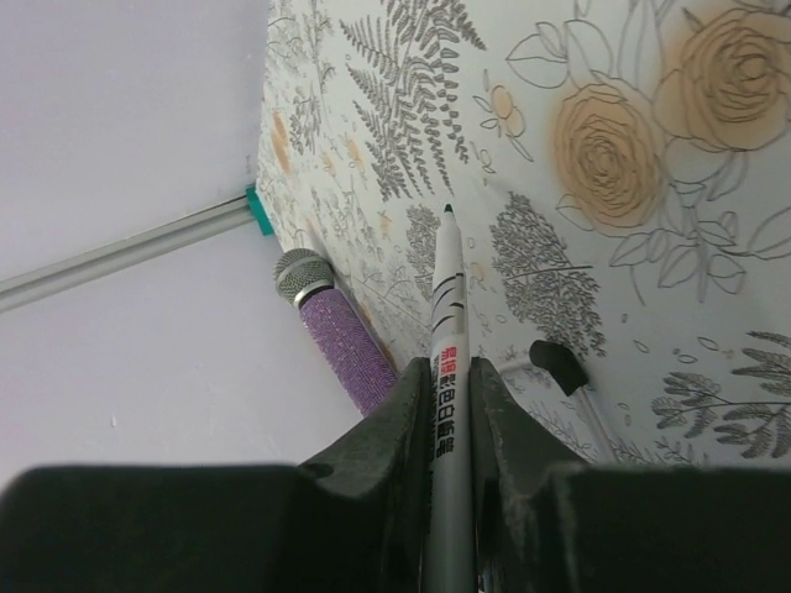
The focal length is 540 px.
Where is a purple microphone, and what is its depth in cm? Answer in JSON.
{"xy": [335, 326], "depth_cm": 43.1}
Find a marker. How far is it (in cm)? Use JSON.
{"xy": [448, 525], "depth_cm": 9.3}
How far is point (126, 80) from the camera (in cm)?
36.0
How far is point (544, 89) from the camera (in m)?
0.147
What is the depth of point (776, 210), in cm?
10.5
